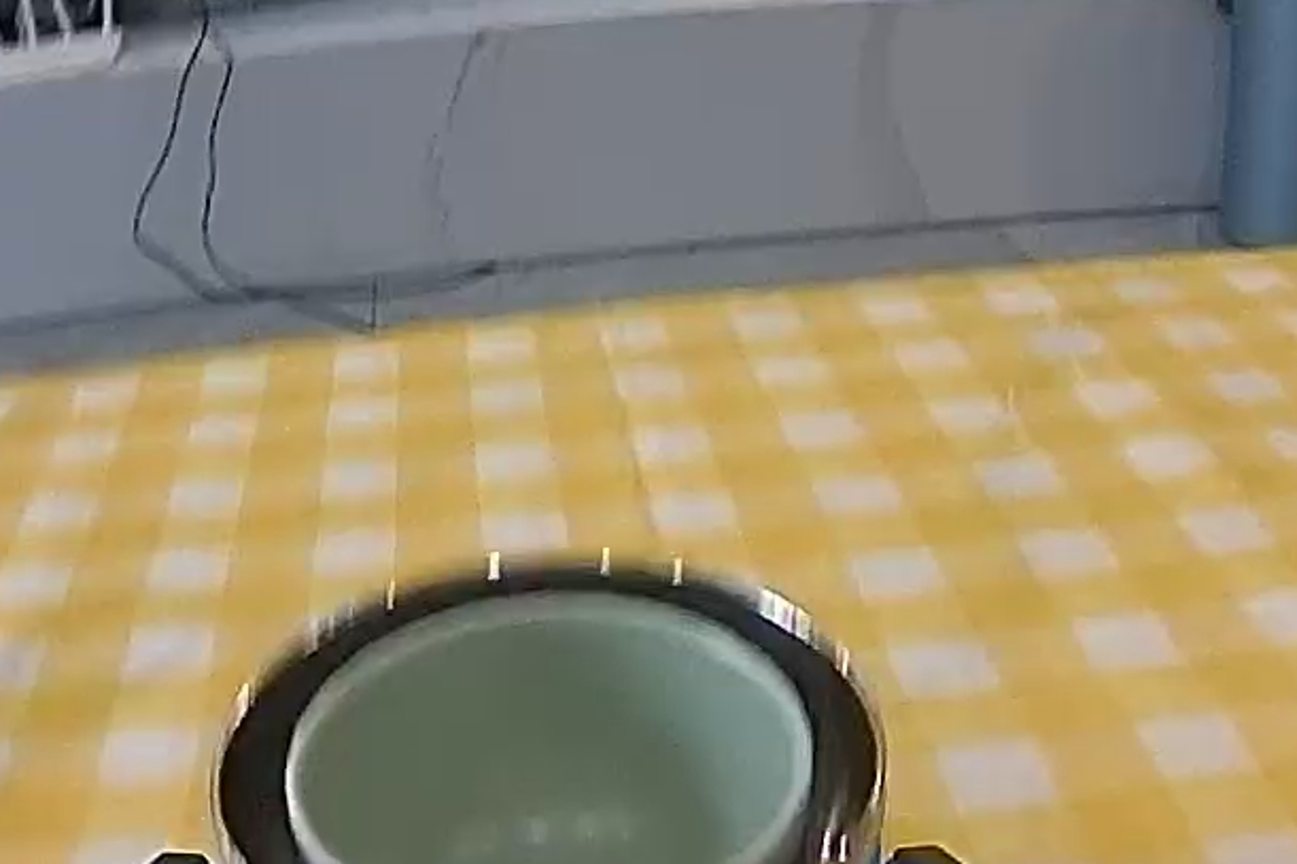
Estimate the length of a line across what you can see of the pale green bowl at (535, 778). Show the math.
Physical span ≈ 9.6 cm
Edge pixels: (290, 809), (812, 744)
Span in the image = √((812 - 290)² + (809 - 744)²) = 526 px
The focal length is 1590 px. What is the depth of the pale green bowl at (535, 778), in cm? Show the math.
Distance = focal length × physical span / span in the image = 1590 × 9.6 / 526 = 29.0 cm
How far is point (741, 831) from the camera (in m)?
0.279
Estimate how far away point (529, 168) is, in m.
1.865
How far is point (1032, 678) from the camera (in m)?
0.476
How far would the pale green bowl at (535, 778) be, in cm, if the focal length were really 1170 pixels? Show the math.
Distance = focal length × physical span / span in the image = 1170 × 9.6 / 526 = 21.4 cm
